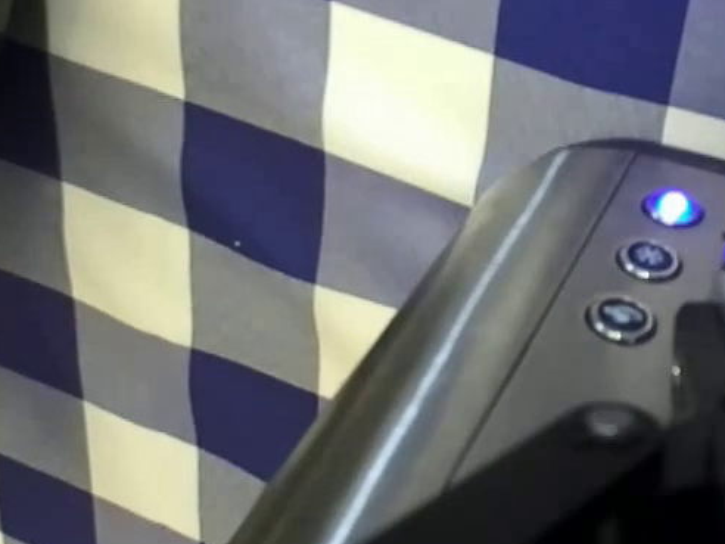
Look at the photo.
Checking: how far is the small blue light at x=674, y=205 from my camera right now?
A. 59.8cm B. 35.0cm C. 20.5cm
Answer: C.
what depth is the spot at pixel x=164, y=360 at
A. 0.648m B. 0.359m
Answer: B.
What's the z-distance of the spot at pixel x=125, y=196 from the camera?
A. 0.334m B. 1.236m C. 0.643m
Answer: A.
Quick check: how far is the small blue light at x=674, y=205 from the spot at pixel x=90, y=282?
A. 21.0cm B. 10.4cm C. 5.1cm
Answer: A.
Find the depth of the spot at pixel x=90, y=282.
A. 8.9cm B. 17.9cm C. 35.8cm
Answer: C.
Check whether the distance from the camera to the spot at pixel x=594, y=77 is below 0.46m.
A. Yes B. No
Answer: A.
